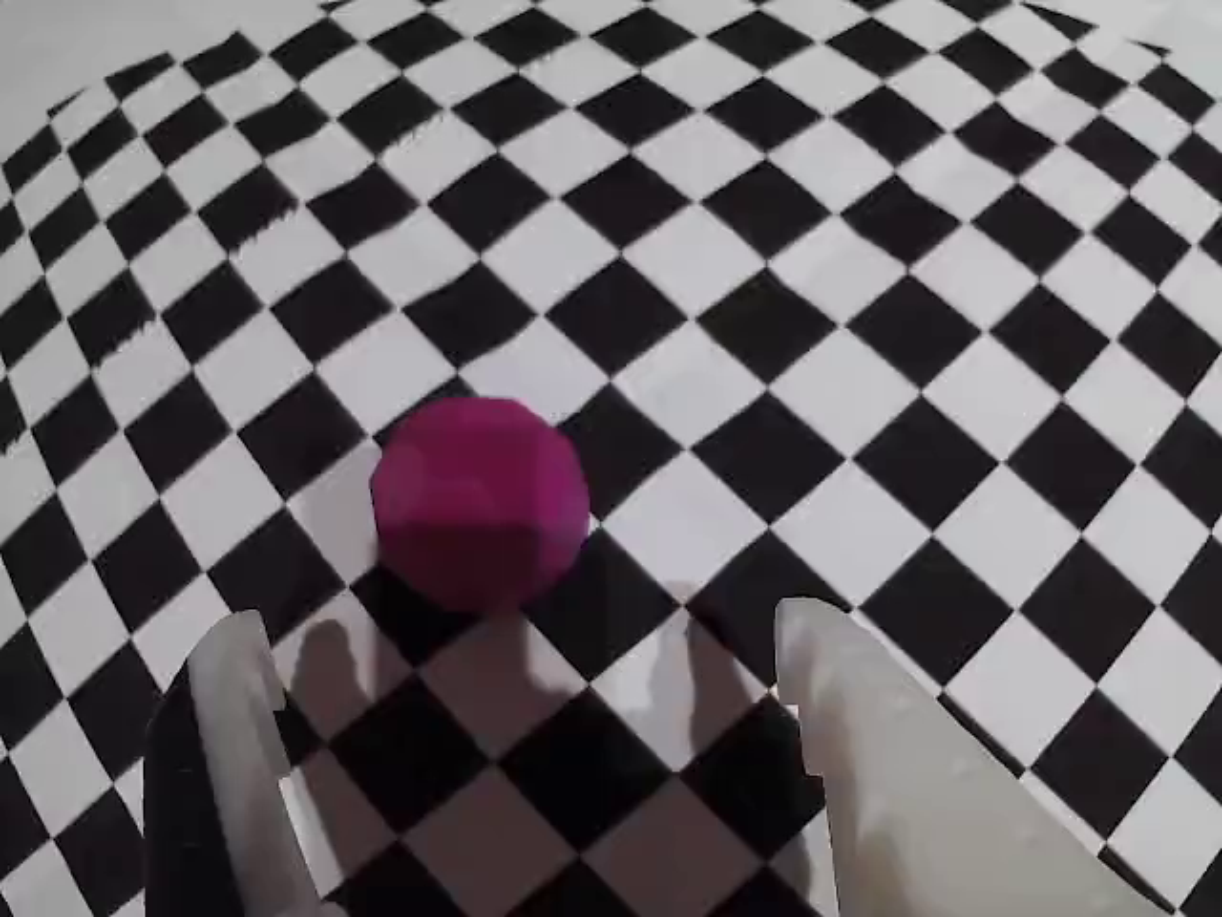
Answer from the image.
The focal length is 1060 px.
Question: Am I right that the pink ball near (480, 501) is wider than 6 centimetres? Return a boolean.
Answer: False

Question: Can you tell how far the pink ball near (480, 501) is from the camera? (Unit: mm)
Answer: 144

